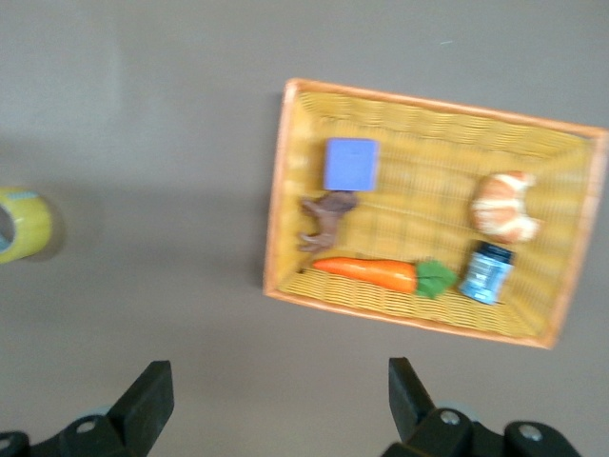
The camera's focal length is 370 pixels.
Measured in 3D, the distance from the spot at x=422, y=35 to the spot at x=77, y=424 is 536 mm.
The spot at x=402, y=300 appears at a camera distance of 520 mm.
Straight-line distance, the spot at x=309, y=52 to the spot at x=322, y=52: 17 mm.
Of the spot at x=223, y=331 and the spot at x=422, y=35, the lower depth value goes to the spot at x=422, y=35.
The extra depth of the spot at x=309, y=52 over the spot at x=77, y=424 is 393 mm.
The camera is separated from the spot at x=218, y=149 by 527 mm.
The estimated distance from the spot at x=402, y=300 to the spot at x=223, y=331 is 279 mm.
